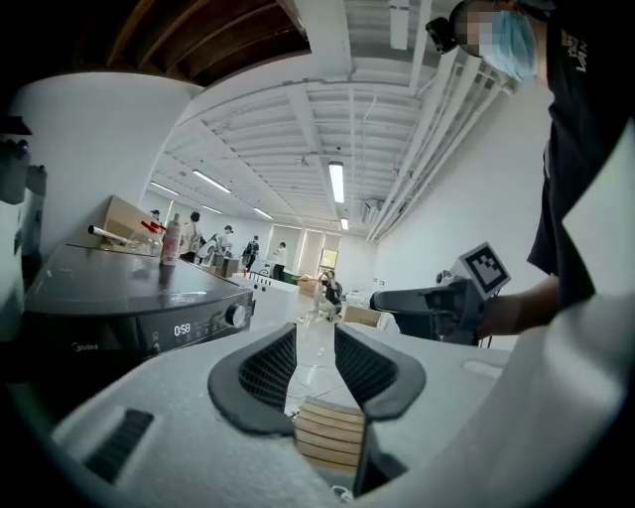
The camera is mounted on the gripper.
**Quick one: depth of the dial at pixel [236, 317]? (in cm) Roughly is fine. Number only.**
40

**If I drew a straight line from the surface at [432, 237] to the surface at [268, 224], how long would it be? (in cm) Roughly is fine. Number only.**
431

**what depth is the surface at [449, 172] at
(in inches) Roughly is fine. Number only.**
51

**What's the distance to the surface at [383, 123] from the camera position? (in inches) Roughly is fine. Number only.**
52

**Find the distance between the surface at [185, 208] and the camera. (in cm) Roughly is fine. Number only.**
434

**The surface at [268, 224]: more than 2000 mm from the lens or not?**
Yep.

